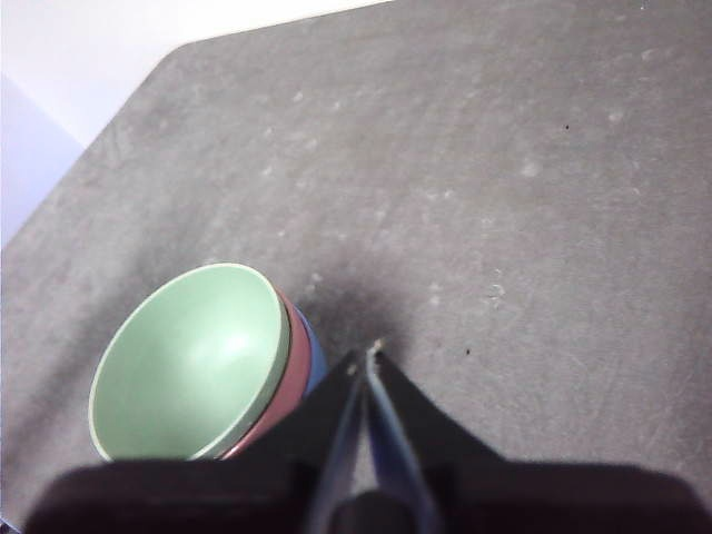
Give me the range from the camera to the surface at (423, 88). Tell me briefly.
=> The camera is 0.585 m from the surface at (423, 88).
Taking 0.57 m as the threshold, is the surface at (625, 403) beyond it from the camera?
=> No.
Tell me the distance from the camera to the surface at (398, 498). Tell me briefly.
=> 0.090 m from the camera.
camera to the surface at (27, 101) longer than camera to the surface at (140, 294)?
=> Yes.
